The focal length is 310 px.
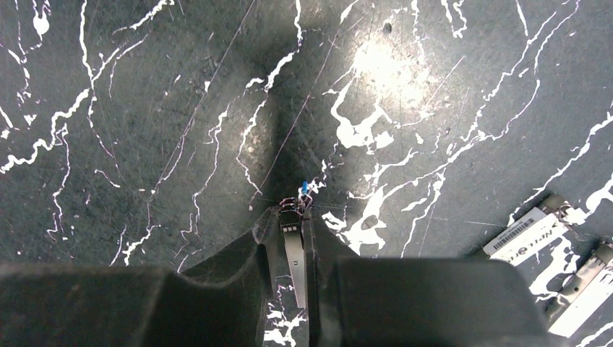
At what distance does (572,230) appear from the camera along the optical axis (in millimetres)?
151

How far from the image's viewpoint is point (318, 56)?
0.412ft

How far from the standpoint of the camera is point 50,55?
129 millimetres

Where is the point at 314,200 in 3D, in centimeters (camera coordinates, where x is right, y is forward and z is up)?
(0.4, 14.9, -1.1)

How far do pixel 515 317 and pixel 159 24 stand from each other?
0.467 feet

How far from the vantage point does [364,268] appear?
0.033m

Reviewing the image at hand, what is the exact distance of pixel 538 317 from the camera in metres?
0.031

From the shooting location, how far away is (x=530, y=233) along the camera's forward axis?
0.143 m

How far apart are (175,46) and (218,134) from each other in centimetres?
3.9

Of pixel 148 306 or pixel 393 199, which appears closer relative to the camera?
pixel 148 306

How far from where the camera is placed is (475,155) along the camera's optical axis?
0.455ft

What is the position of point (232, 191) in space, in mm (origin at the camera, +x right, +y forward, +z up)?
(-35, 149, -7)

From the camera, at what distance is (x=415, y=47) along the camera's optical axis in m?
0.123

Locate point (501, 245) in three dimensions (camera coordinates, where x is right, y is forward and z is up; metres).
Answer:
(0.092, 0.148, -0.033)

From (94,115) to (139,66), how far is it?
3.2 cm

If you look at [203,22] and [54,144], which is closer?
[203,22]

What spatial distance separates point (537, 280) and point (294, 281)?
127 mm

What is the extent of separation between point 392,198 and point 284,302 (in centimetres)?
8.4

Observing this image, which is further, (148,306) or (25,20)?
(25,20)

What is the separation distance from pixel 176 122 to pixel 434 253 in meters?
0.138

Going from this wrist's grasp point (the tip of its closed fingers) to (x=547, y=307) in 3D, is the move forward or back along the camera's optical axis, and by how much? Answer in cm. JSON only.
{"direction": "forward", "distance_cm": 1.9}

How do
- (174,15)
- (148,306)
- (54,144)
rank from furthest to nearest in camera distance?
(54,144), (174,15), (148,306)

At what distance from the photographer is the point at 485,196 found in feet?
0.478

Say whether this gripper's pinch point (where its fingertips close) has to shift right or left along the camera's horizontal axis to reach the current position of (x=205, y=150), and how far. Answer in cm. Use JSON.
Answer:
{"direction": "left", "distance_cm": 3.8}

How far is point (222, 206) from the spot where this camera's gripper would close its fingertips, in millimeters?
34

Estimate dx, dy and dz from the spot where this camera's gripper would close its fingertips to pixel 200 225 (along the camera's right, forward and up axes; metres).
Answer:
(-0.045, 0.007, -0.007)

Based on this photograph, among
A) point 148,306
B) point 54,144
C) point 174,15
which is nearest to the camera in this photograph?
point 148,306
